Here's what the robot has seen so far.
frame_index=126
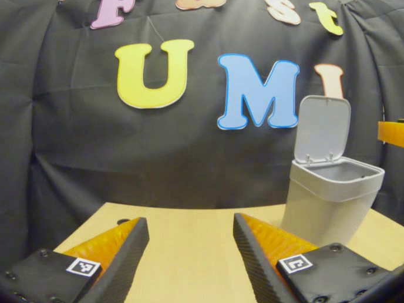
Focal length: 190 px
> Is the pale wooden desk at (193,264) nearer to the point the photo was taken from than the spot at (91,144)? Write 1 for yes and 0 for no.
1
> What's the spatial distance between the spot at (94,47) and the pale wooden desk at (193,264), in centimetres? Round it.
About 110 cm.
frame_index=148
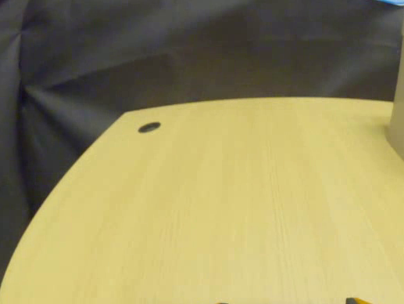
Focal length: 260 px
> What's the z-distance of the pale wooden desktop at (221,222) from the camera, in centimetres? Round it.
About 31 cm.
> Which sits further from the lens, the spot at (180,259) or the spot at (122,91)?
The spot at (122,91).
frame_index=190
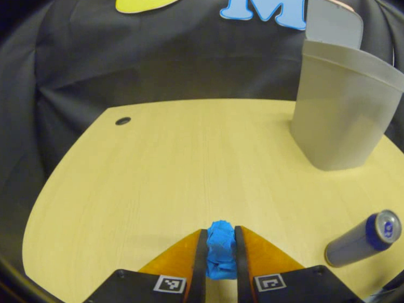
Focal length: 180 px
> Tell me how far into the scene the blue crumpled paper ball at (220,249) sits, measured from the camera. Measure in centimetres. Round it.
About 11 cm.
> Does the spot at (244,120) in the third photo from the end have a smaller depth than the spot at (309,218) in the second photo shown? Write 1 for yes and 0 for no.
0
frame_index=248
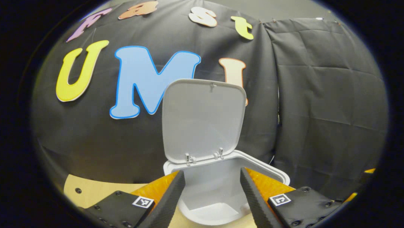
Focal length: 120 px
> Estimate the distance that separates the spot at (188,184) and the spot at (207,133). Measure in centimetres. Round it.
About 19 cm.
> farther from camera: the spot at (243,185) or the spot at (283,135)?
The spot at (283,135).
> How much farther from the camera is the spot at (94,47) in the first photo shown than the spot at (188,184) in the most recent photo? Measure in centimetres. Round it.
37 cm.
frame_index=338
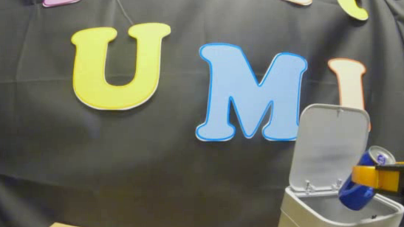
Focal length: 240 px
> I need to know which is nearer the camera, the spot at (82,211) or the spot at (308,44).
The spot at (82,211).
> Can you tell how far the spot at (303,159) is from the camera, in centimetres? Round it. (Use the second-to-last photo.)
About 57 cm.
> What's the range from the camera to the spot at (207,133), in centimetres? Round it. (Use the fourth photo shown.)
About 32 cm.
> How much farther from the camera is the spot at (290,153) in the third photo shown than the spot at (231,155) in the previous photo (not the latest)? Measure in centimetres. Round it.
7 cm.
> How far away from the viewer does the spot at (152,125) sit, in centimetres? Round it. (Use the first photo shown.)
About 77 cm.
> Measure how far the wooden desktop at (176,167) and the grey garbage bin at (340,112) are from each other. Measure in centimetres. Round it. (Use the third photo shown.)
About 38 cm.
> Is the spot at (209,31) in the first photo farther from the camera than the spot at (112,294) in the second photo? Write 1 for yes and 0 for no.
1
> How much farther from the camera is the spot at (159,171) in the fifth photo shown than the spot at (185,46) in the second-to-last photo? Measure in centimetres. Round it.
20 cm.
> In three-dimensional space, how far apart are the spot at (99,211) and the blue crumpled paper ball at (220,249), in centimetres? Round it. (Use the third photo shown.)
About 30 cm.
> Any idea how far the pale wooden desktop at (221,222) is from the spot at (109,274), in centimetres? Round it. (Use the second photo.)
About 17 cm.
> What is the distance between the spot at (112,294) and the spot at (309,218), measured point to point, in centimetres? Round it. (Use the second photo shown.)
About 27 cm.
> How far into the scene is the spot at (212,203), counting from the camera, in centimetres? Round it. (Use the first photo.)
About 87 cm.
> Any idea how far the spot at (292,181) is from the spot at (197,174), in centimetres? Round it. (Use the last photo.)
About 35 cm.
